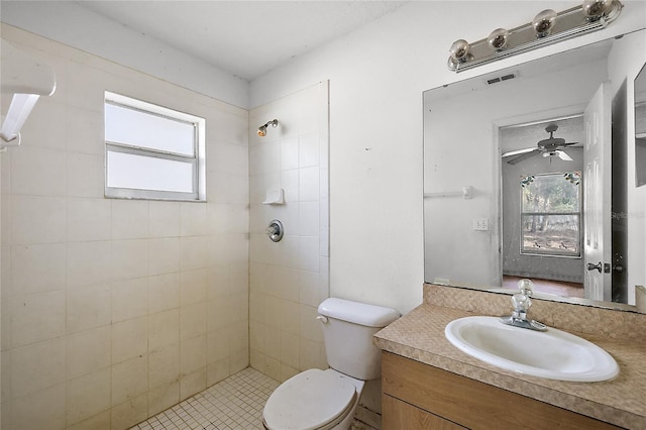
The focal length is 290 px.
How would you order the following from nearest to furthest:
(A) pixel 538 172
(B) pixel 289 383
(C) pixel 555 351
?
(C) pixel 555 351
(A) pixel 538 172
(B) pixel 289 383

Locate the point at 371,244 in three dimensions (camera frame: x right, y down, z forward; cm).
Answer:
(28, 17, 166)

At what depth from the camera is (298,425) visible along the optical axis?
1144mm

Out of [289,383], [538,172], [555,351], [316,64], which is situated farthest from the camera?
[316,64]

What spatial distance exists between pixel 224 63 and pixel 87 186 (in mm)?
1229

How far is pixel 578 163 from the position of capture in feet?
3.65

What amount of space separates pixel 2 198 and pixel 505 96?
2295 mm

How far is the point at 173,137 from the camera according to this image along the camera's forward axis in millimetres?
2023

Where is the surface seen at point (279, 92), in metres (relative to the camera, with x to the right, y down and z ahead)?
(-0.33, -0.91, 2.14)

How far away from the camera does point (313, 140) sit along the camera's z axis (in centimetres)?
193

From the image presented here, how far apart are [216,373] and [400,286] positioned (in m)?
1.53

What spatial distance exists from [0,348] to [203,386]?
1.13m

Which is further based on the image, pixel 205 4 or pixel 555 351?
pixel 205 4

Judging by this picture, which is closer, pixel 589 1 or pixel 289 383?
pixel 589 1

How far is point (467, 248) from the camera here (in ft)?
4.48

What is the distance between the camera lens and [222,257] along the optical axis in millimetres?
2158

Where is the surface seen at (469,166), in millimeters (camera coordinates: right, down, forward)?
(698, -233, 1367)

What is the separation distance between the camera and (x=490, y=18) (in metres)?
1.28

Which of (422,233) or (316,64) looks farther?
(316,64)

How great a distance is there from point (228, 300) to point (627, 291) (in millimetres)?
2188

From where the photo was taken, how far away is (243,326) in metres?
2.31

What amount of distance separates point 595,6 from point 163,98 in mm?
2168

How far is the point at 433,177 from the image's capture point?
1444mm
